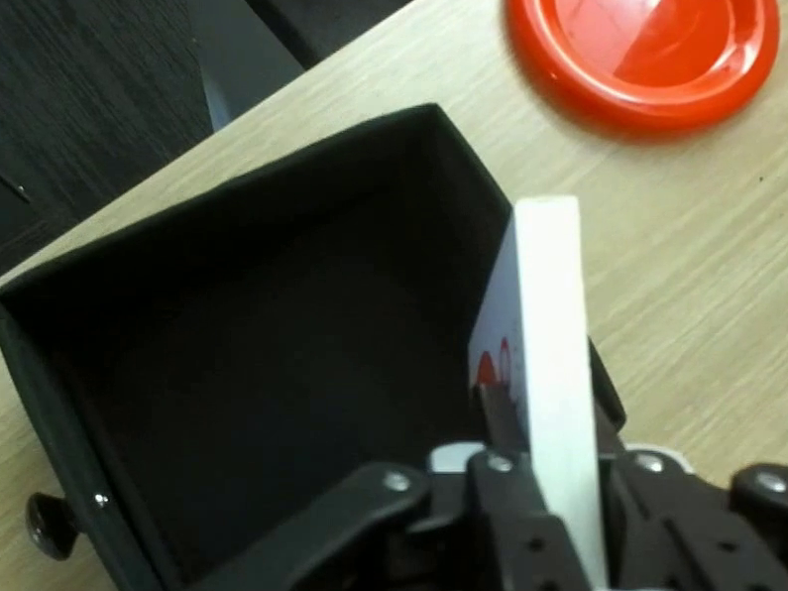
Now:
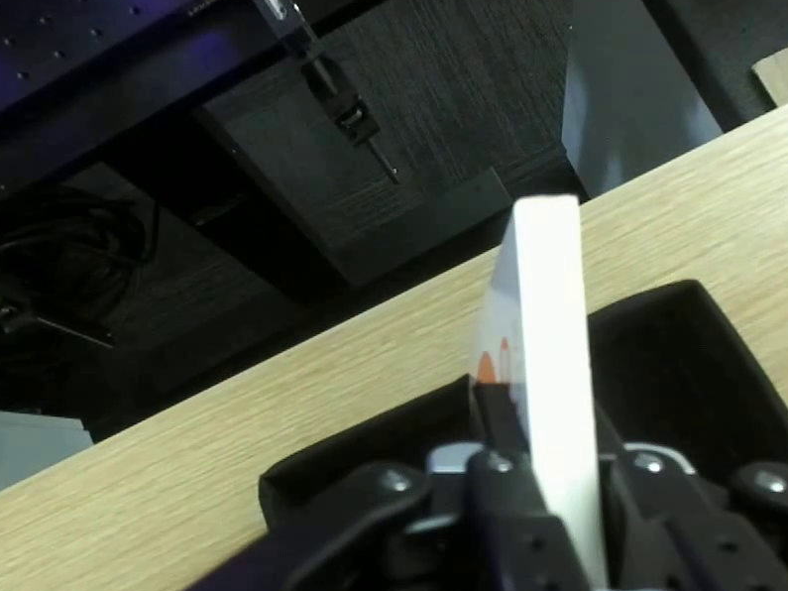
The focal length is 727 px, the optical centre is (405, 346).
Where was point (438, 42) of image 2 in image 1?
[71, 74]
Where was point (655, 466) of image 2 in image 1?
on the gripper
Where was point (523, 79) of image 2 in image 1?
[171, 104]
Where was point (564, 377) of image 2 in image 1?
moved
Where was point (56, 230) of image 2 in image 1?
out of view
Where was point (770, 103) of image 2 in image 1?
hidden
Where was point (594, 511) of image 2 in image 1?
moved
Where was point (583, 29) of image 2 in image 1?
[205, 37]
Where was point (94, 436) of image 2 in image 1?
out of view
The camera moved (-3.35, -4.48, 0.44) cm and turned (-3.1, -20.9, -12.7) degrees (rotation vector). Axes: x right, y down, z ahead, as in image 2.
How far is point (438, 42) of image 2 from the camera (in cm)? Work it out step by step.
Match in image 1: (71, 74)
Lens distortion: small
With the camera's turn undone = (71, 74) rotated by (3.1, 20.9, 12.7) degrees = (417, 16)
Disparity in y = 16 − 42 = -26 px
Pixels from centre = 16 − 346 = -330 px
Depth = (focal length × move down − pixels from centre × move ahead) ÷ disparity = (727 × (-4.48) − (-330) × 0.44) ÷ (-26) = (-3256.96 − (-145.2)) ÷ (-26) = -3111.76 ÷ (-26) = 119.7 cm
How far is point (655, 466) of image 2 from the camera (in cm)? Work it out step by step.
Match in image 1: it moves with the camera, so can't triangulate
Estimated depth ≈ 12.7 cm
